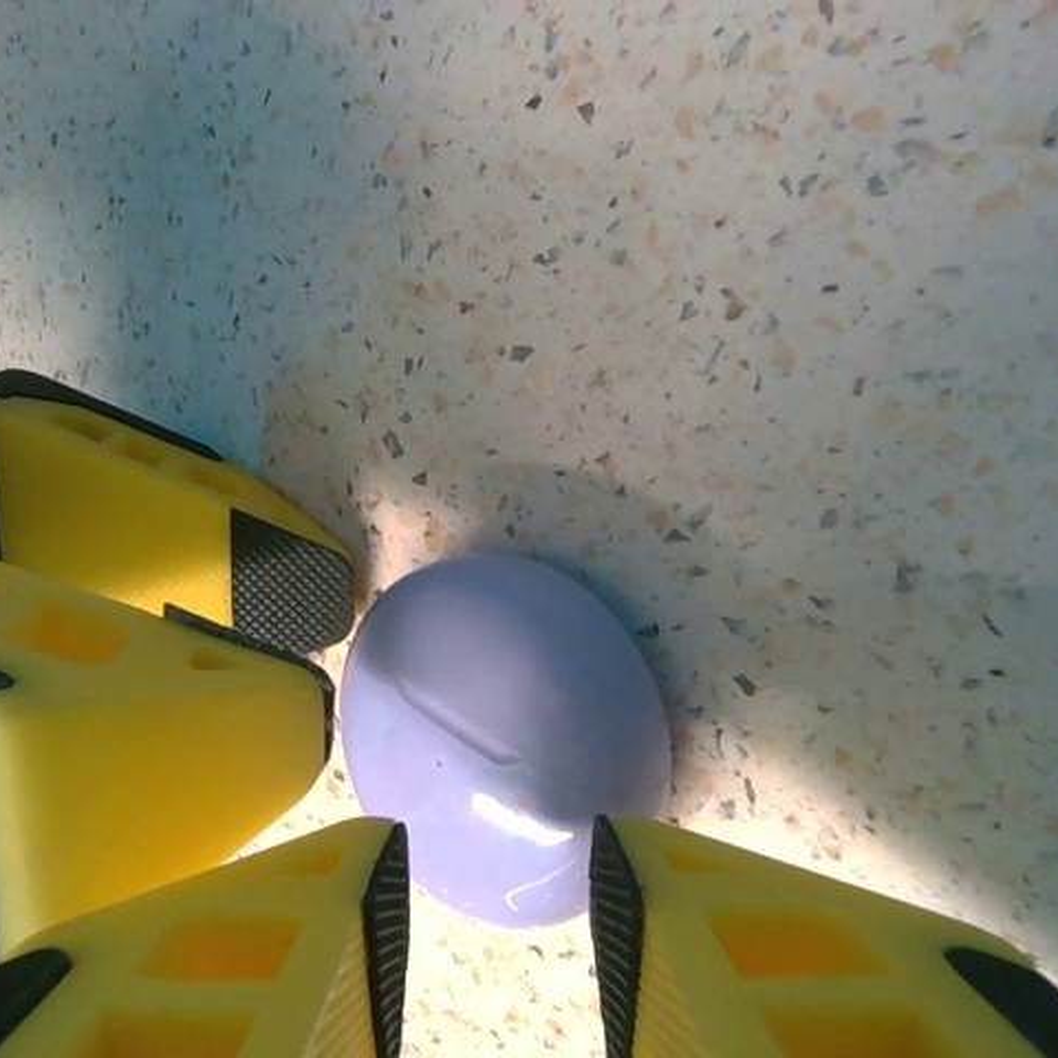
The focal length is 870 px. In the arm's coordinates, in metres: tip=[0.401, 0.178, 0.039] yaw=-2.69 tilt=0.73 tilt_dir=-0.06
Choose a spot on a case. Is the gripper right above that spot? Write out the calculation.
Case: at (503, 730)
Going straight down, the gripper lands at: (544, 828)
Gap right in the picture ≈ -0.005 m
Gap up in the picture ≈ 0.010 m
Picture right, in the arm's axes = (cos(yaw), sin(yaw)) = (cos(-2.69), sin(-2.69)) = (-0.900, -0.436)
Picture up, in the arm's axes = (-sin(yaw), cos(yaw)) = (0.436, -0.900)
Move = gap right × picture right + gap up × picture up = -0.005 × (-0.900, -0.436) + 0.010 × (0.436, -0.900) = (0.009, -0.007) m
New position = tip + move = (0.401, 0.178) + (0.009, -0.007) = (0.410, 0.171) m
Distance to move = √(0.009² + (-0.007)²) = 0.011 m
Lined up (within 0.02 m)? 0.011 < 0.02, so yes
